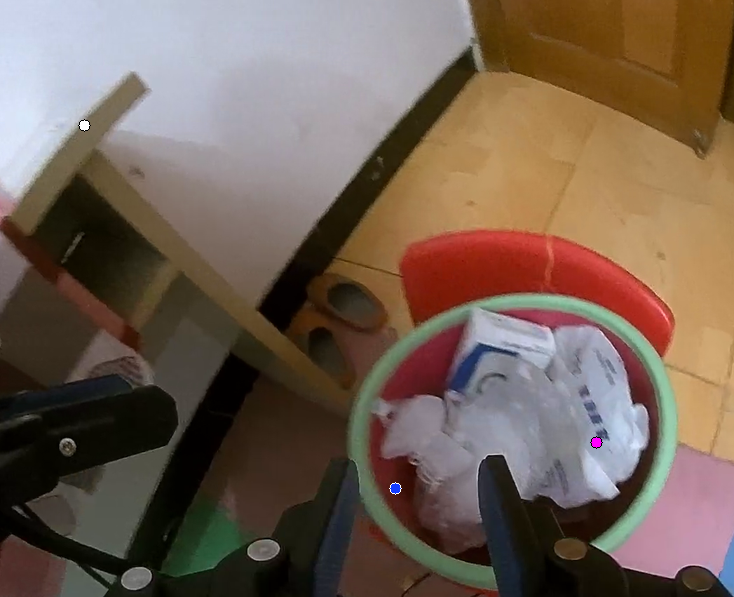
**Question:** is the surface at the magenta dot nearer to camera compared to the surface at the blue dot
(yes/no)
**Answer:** Yes

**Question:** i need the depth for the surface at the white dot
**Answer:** About 248 mm

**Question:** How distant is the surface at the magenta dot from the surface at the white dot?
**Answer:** About 425 mm

